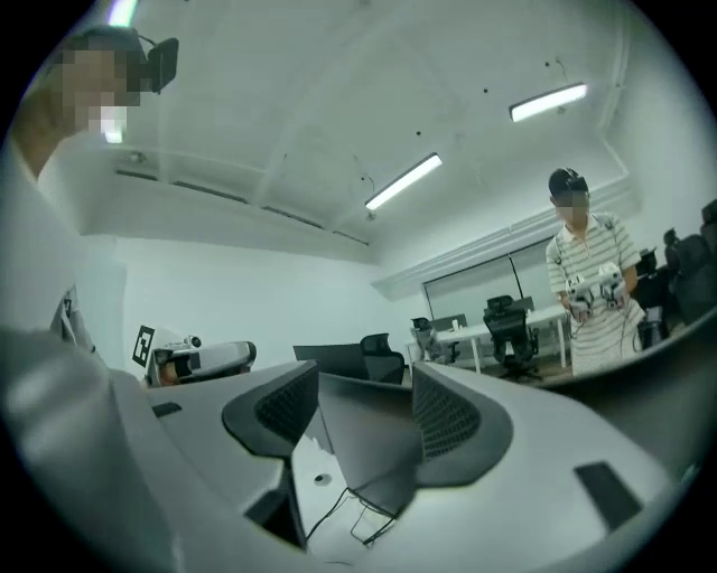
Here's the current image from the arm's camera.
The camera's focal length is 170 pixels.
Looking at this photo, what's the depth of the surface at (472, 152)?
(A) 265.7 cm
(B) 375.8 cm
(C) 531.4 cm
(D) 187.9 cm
(D) 187.9 cm

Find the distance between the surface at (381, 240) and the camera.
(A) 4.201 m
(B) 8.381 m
(A) 4.201 m

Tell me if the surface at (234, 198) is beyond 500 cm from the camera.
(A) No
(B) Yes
(A) No

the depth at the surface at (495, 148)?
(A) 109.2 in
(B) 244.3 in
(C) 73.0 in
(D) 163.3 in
(C) 73.0 in

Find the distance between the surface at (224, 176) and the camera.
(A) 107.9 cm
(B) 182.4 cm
(B) 182.4 cm

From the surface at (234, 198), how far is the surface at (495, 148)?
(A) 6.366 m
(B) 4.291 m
(B) 4.291 m

